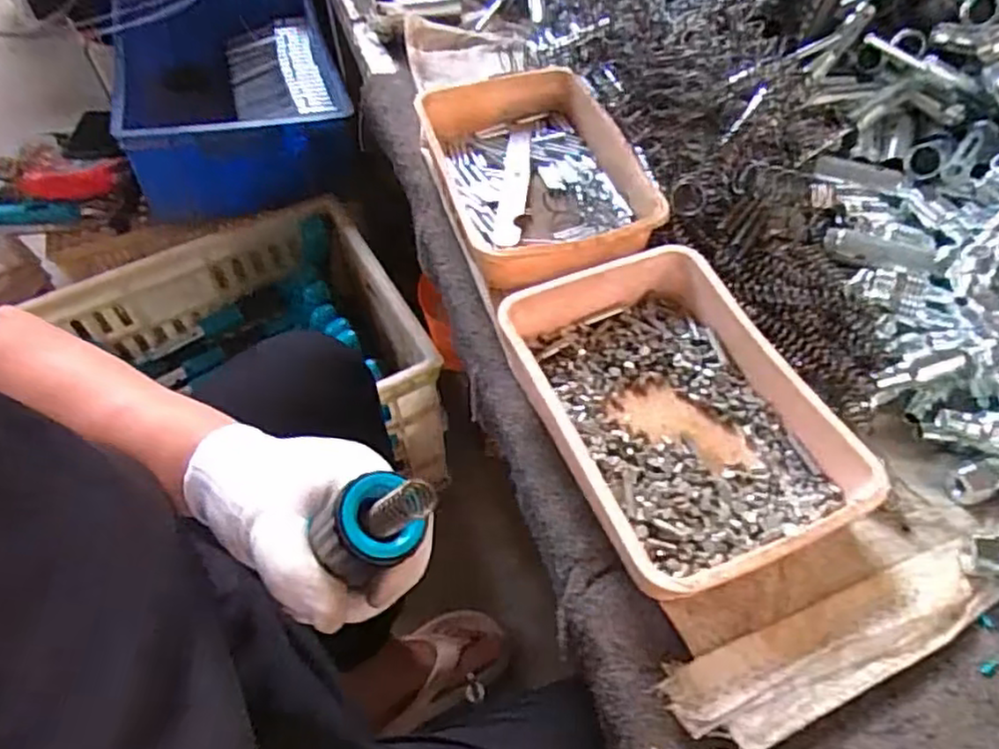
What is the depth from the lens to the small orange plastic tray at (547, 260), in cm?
52.3
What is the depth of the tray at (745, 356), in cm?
39.6
